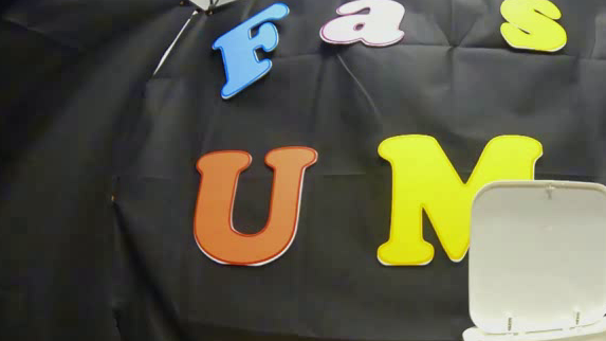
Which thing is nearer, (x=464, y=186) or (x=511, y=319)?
(x=511, y=319)

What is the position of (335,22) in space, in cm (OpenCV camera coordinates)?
(4.4, -44.8, 83.9)

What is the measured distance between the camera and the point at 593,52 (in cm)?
62.8

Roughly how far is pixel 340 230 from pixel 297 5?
734 mm

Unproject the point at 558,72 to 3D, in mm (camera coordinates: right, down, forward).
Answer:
(601, -327, 653)

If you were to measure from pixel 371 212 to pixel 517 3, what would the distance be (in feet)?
2.60

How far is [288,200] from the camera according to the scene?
2.301ft

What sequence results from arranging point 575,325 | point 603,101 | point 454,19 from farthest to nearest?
point 454,19 > point 603,101 > point 575,325

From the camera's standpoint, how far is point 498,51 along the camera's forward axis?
0.71 m

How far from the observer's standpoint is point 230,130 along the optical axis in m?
0.80

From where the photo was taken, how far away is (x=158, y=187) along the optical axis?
2.609 feet

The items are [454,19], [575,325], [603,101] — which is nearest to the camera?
[575,325]

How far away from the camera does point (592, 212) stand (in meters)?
0.26

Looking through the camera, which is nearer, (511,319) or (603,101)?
(511,319)

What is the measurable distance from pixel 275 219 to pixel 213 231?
0.496 ft

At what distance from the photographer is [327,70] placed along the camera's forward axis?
0.79m

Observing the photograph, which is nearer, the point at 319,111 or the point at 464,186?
the point at 464,186

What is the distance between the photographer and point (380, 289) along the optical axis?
0.59m

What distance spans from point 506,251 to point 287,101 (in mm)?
617

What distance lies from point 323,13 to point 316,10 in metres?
0.03

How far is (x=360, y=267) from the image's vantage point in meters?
0.61

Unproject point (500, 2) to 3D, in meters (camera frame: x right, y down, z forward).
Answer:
(0.477, -0.584, 0.749)

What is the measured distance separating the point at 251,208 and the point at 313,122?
9.63 inches
